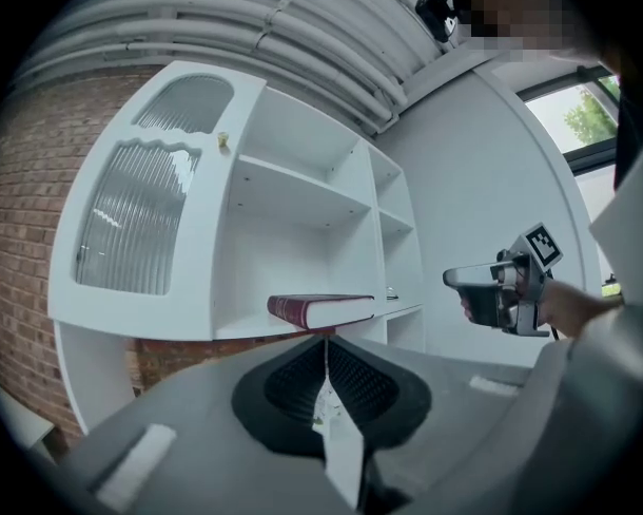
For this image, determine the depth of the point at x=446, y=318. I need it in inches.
26.6
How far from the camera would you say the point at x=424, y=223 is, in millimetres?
841
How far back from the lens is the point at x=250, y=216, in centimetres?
48.3
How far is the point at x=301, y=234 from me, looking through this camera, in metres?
0.584
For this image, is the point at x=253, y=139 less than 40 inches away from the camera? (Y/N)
Y
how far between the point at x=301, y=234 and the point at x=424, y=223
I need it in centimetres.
74.5
